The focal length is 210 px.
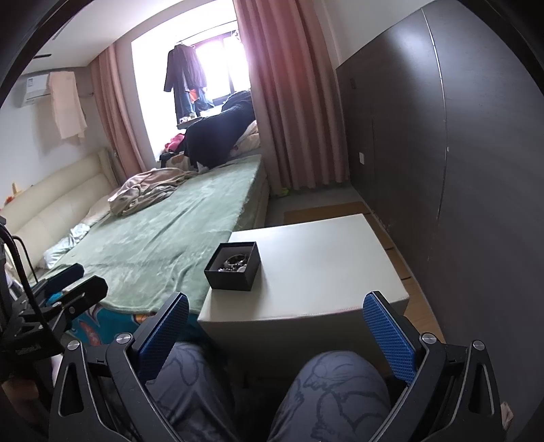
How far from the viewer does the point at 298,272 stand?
485mm

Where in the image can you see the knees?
(333, 391)

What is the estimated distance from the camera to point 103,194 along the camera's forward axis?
1832 millimetres

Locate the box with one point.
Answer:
(233, 267)

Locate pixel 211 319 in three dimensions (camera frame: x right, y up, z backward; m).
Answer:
(-0.132, -0.179, -0.402)

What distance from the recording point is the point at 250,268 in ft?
1.551

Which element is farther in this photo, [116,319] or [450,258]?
[450,258]

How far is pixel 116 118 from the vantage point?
1567mm

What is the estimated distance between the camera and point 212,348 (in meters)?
0.437

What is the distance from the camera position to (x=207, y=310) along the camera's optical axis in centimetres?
42.5

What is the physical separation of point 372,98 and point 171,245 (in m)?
1.337

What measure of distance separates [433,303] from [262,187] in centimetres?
131.8

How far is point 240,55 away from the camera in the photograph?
210.4 centimetres

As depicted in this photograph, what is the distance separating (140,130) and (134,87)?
56.9cm

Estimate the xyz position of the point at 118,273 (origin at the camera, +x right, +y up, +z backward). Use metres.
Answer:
(-0.597, -0.150, -0.627)

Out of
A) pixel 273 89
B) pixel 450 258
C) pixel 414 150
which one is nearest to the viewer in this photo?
pixel 450 258

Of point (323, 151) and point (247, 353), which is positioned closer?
point (247, 353)

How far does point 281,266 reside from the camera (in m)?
0.513

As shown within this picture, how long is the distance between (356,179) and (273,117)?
93.1 centimetres
